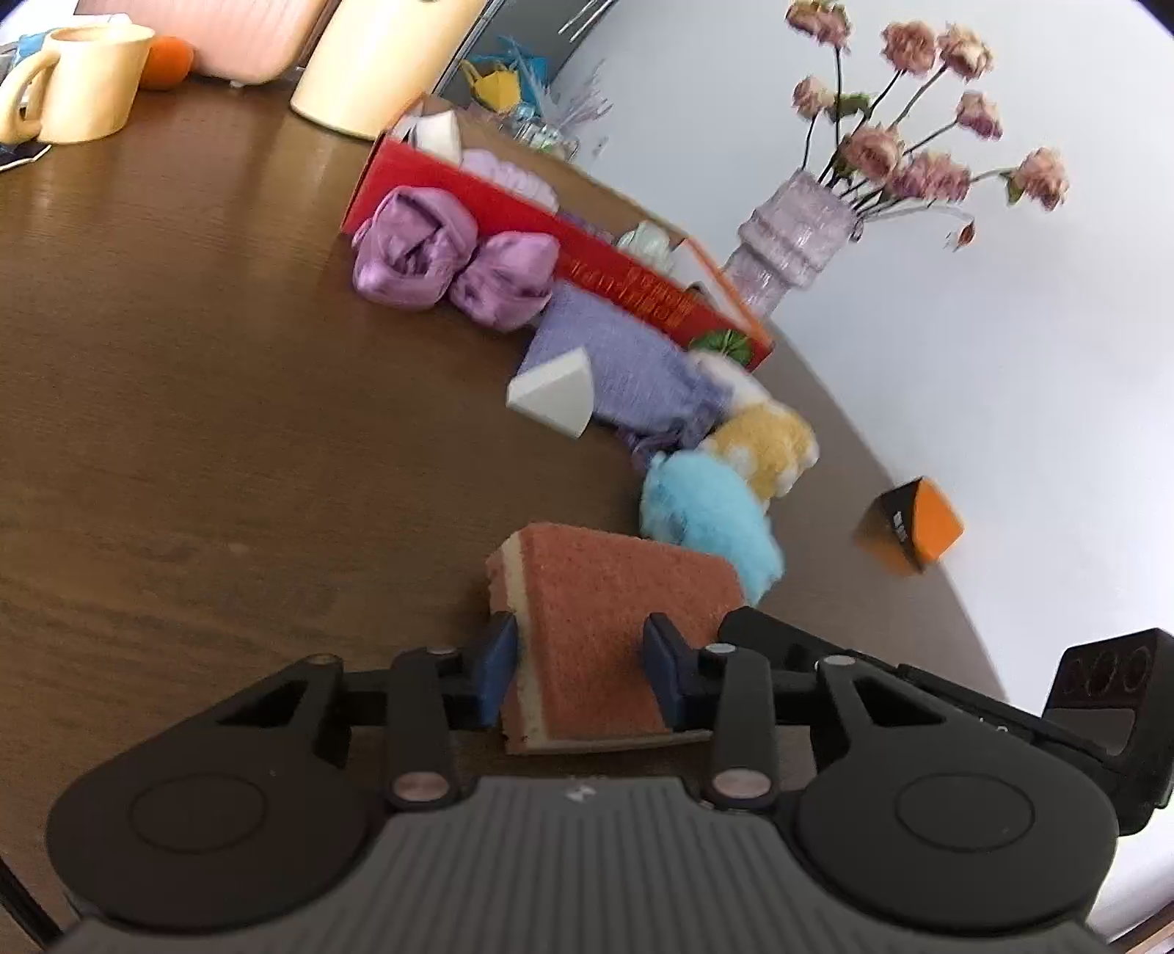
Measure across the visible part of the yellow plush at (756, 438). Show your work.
Actual span ~ 5.3 cm
Edge pixels: (733, 417), (798, 477)
Span in pixels = sqrt((798 - 733)**2 + (477 - 417)**2) = 88 px
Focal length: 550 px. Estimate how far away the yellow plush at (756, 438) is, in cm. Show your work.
Depth = focal length * actual span / span in pixels = 550 * 5.3 / 88 = 33.1 cm
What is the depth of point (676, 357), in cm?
32.5
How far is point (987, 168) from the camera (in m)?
0.591
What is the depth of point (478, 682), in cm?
9.4
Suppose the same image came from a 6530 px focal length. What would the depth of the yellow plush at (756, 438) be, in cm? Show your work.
Depth = focal length * actual span / span in pixels = 6530 * 5.3 / 88 = 393.3 cm
